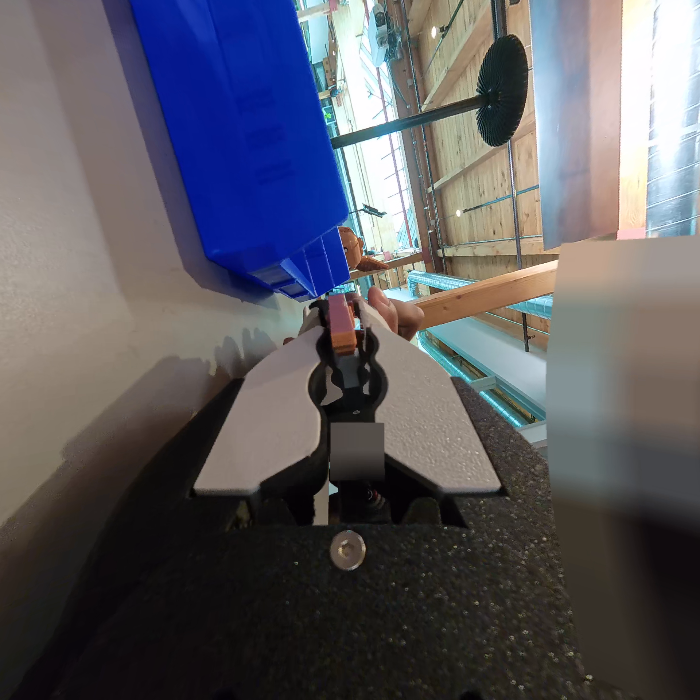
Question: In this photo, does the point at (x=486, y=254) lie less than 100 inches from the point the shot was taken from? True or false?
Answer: false

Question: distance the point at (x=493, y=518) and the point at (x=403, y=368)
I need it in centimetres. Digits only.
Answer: 5.0

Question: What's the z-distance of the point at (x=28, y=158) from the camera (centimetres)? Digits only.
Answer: 9.2

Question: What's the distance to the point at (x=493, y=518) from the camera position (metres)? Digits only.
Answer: 0.058

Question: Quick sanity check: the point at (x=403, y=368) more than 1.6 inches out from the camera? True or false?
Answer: true

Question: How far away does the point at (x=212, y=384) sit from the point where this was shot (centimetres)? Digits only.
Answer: 16.5

